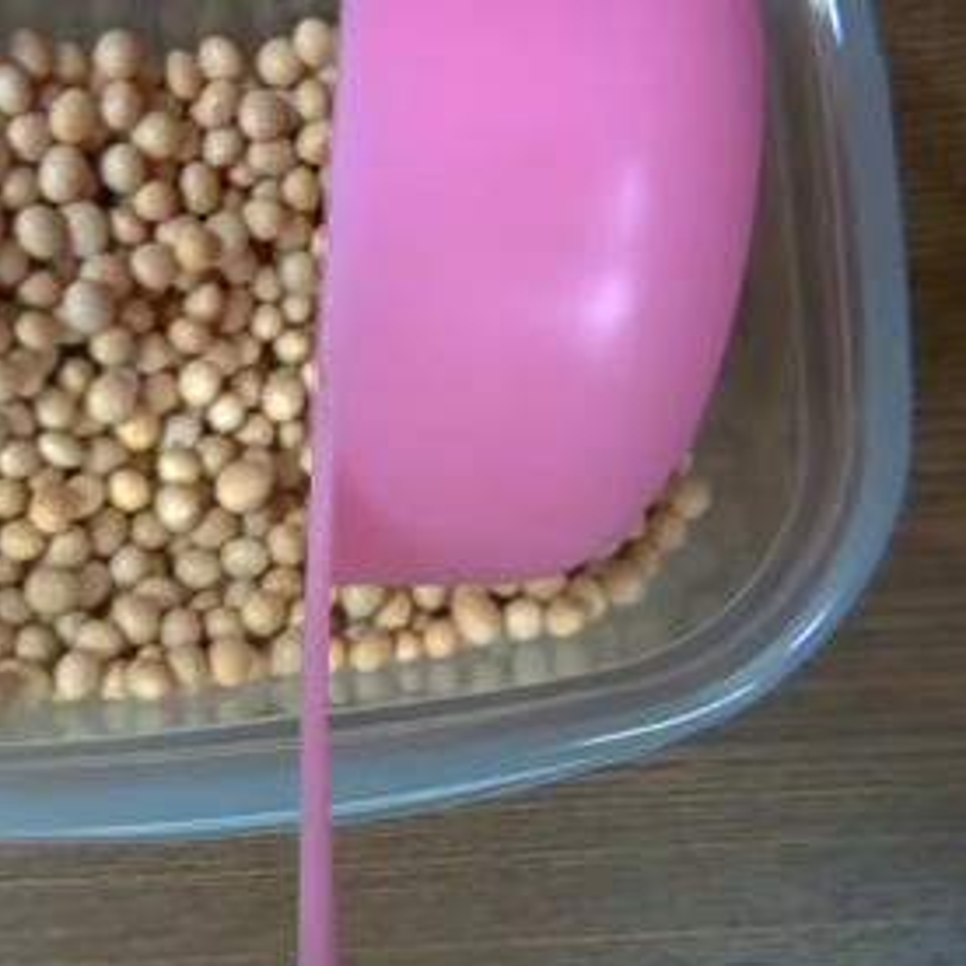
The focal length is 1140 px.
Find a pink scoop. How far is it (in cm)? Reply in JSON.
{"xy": [547, 120], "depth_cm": 9.9}
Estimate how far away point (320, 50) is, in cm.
16.3
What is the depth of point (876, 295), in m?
0.131
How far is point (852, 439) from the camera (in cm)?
13.3
